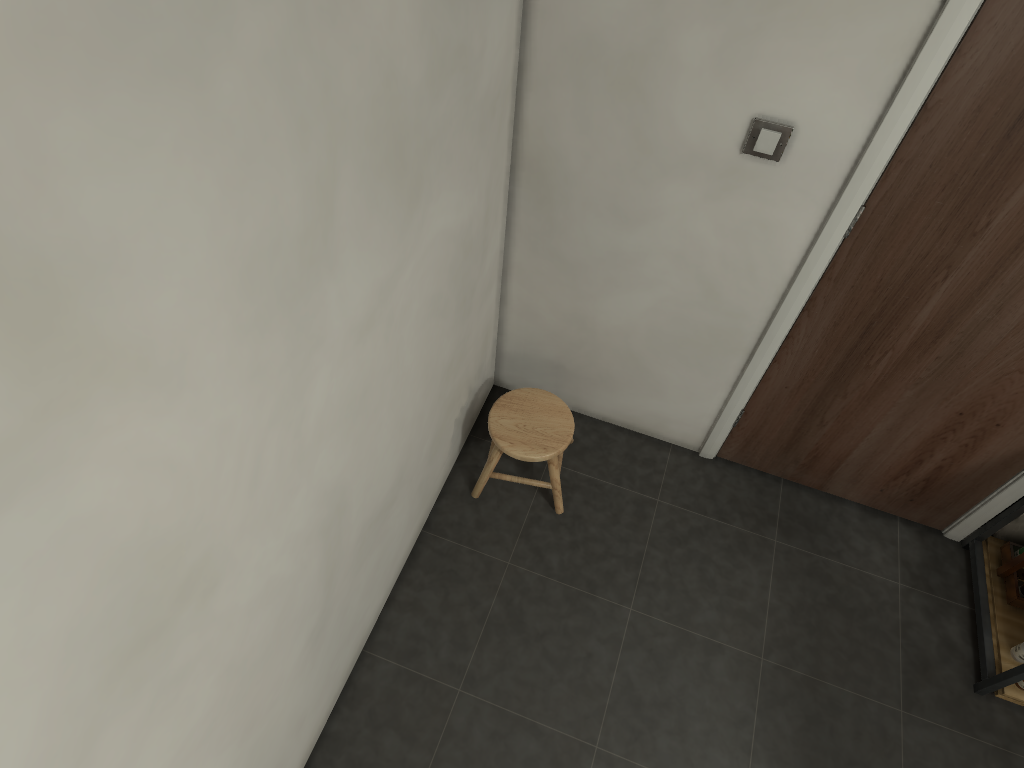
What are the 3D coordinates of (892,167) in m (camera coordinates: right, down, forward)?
(0.829, -0.472, 1.424)

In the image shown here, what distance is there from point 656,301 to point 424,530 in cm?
102.3

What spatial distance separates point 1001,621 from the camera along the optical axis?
196.8 centimetres

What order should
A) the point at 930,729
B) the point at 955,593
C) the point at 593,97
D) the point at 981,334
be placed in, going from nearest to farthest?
the point at 593,97 < the point at 981,334 < the point at 930,729 < the point at 955,593

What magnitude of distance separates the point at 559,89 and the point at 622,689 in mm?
1606

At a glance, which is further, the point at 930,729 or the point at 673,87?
the point at 930,729

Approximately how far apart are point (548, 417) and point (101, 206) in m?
1.61

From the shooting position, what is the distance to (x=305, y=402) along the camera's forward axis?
3.418ft

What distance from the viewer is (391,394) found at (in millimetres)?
1422

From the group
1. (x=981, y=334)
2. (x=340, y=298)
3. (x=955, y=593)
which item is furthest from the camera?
(x=955, y=593)

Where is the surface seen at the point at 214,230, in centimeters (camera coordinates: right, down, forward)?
(-32.2, -16.6, 70.7)

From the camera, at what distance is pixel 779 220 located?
1.60 m

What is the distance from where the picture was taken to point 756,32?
4.340ft

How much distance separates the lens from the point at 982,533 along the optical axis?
211.7cm

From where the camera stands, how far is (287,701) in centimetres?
140.4

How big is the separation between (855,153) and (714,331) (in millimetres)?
631

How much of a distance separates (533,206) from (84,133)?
1397 mm

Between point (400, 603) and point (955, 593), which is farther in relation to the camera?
point (955, 593)

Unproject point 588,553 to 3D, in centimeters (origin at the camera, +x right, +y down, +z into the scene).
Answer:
(24.6, 54.4, 209.8)

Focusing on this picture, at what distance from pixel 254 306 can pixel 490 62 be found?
2.730 ft

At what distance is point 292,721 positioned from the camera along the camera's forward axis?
1478mm

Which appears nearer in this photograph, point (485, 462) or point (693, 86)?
point (693, 86)

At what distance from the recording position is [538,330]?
7.190 ft
